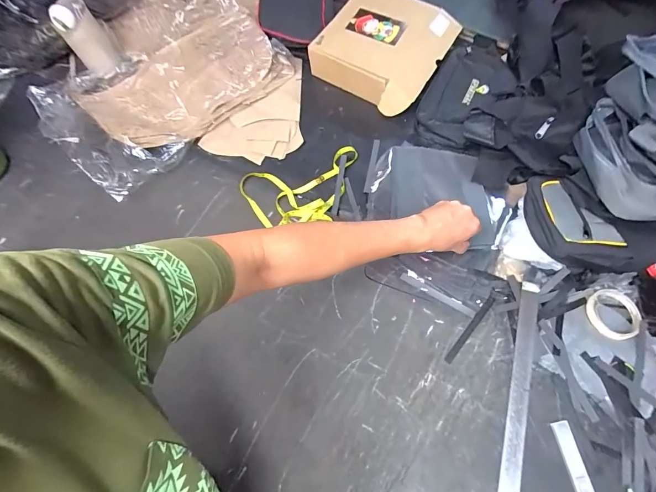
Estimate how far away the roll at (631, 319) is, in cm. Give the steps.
Edge pixels: (586, 315), (641, 315)
Real size ≈ 9.4 cm
Size in pixels = 641 - 586 = 55 px
Focal length ≈ 340 px
Depth = focal length * real size / size in pixels = 340 * 9.4 / 55 = 58.1 cm
